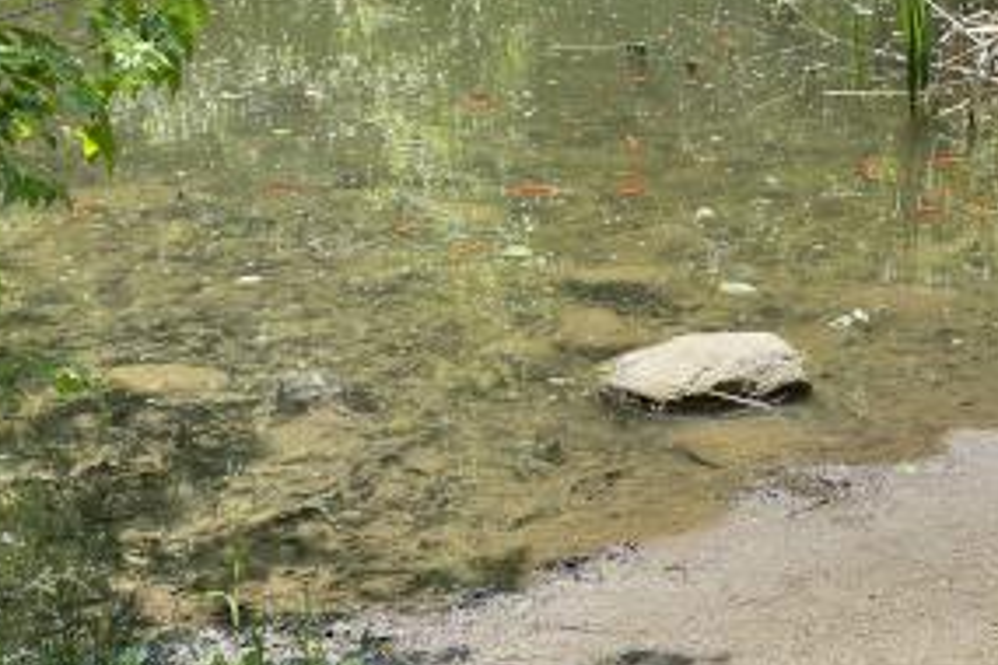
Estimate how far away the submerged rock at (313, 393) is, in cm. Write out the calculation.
Edges: (274, 399), (341, 382)
Actual size ≈ 18.5 cm
Size in pixels = √((341 − 274)² + (399 − 382)²) = 69 px
Focal length ≈ 2050 px
Distance = focal length × actual size / size in pixels = 2050 × 18.5 / 69 = 549.6 cm
